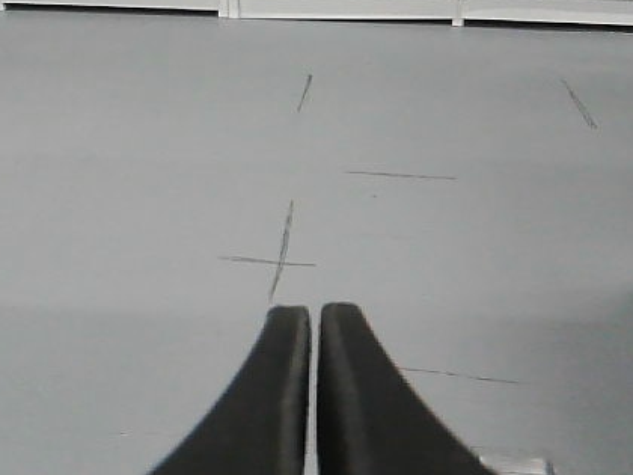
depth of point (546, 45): 2.750 metres
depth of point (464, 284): 1.597 metres
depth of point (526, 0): 2.834 metres
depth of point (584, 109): 2.312 metres
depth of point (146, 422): 1.289 metres
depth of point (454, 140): 2.122 metres
